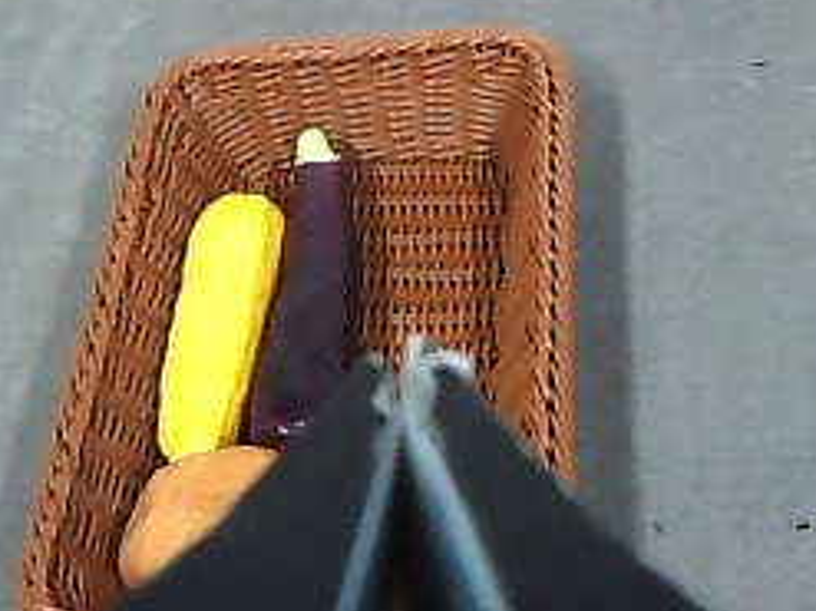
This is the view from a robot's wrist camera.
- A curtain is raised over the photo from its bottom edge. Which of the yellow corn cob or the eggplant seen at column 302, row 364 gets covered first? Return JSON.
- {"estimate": "the eggplant"}
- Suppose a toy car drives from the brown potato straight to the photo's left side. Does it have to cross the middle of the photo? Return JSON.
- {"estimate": "no"}
